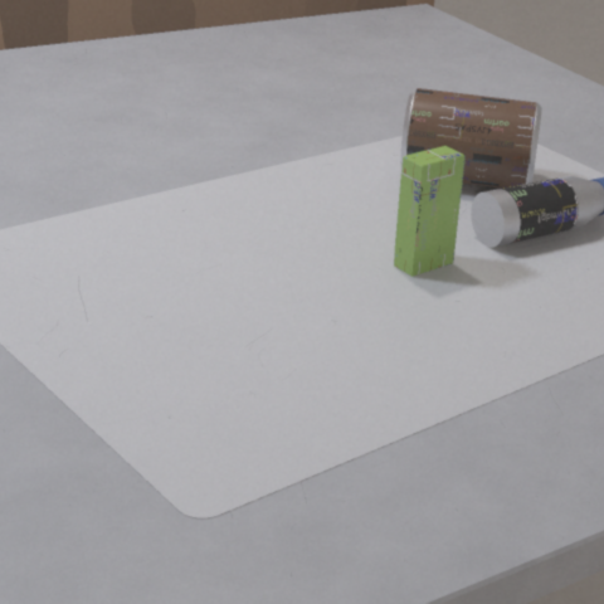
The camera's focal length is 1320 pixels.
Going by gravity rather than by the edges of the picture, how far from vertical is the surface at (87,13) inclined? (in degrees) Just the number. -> 0
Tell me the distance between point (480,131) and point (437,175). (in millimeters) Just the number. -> 153
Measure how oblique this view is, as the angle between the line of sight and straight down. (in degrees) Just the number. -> 62
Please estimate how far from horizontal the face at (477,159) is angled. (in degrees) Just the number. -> 86
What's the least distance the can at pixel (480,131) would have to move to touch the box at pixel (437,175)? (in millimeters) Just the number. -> 111
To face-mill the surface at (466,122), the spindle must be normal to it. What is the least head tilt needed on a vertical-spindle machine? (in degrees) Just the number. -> 48
